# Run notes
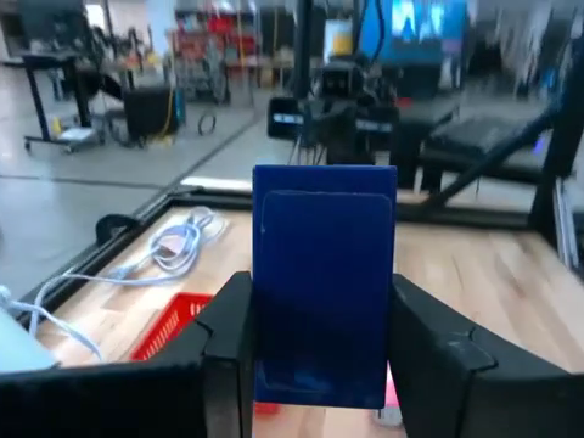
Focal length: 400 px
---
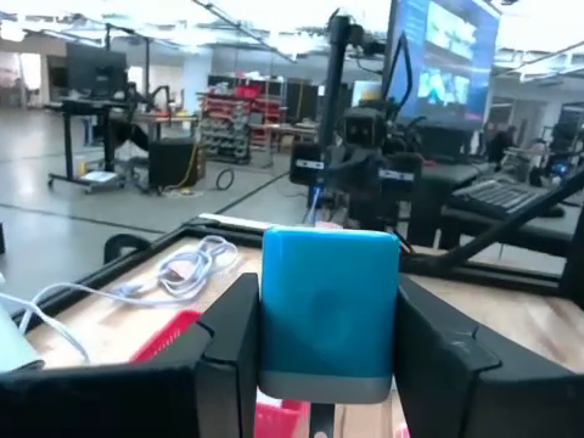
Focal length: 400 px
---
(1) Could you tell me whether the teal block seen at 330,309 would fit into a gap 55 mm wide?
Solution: yes
